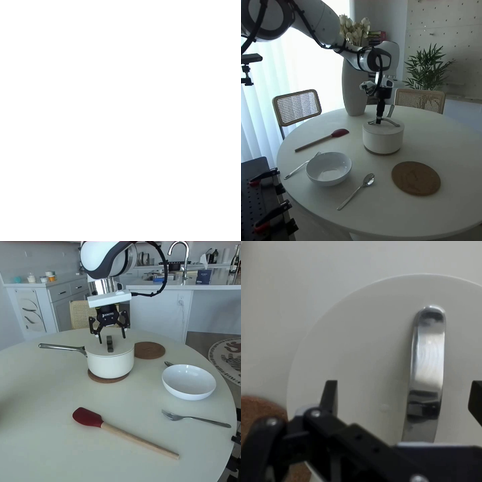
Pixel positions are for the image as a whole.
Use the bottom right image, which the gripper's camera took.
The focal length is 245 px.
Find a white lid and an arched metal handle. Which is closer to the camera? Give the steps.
White lid: pixel (368, 355), depth ~ 17.5 cm
Arched metal handle: pixel (428, 358), depth ~ 15.0 cm
Compare the depths: 15.0 < 17.5
Closer to the camera: arched metal handle
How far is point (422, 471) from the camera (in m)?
0.073
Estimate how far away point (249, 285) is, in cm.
30.2
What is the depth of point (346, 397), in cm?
18.1
